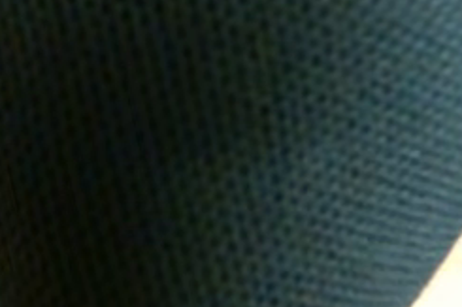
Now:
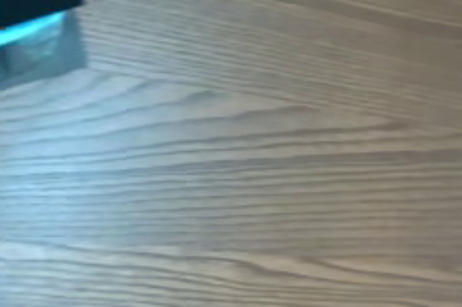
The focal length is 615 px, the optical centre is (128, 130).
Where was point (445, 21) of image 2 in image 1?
out of view
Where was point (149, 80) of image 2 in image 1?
out of view
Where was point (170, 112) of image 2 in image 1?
out of view
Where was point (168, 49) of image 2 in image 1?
out of view
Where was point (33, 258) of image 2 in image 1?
out of view
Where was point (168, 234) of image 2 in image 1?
out of view
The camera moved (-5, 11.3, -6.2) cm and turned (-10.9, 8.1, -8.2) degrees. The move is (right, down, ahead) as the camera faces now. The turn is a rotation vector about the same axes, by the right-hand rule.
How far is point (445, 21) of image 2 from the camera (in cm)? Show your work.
Same point in image 1: out of view, so can't triangulate
Estimated depth ≈ 55.2 cm
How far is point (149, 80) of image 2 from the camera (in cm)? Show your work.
Same point in image 1: out of view, so can't triangulate
Estimated depth ≈ 44.7 cm
